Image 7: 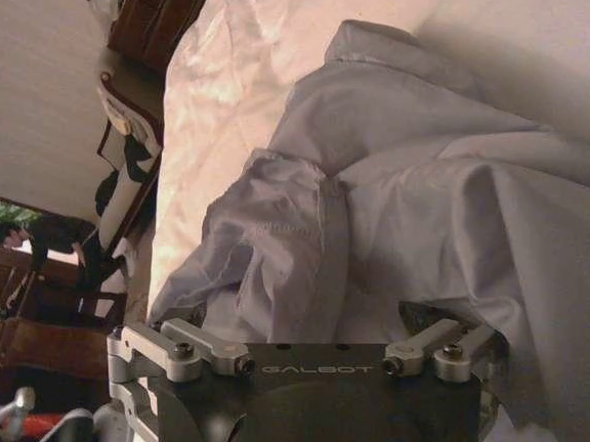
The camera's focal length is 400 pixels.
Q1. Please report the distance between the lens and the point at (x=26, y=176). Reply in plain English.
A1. The depth of the point at (x=26, y=176) is 3.89 meters.

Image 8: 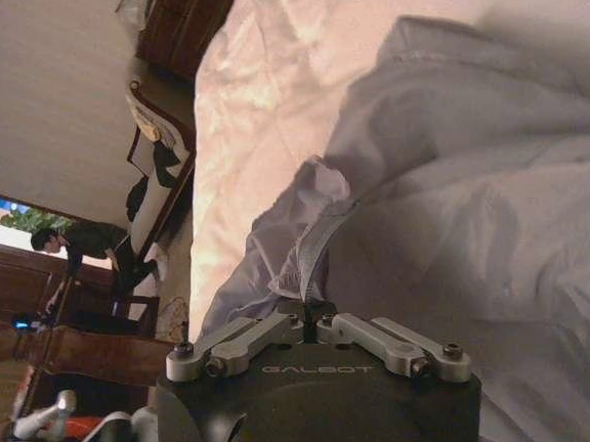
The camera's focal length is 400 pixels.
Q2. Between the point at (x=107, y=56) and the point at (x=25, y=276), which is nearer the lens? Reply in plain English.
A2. Between the point at (x=25, y=276) and the point at (x=107, y=56), the lens is nearest to the point at (x=107, y=56).

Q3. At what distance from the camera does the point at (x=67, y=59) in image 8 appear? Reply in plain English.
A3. The point at (x=67, y=59) in image 8 is at a depth of 3.24 meters.

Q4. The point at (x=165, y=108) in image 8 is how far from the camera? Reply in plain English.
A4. The depth at the point at (x=165, y=108) in image 8 is 2.93 meters.

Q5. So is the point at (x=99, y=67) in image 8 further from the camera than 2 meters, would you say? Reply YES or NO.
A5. YES

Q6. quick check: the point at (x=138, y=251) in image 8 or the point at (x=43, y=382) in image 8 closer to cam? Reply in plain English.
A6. Measured from the camera, the closer of the point at (x=138, y=251) in image 8 and the point at (x=43, y=382) in image 8 is the point at (x=43, y=382) in image 8.

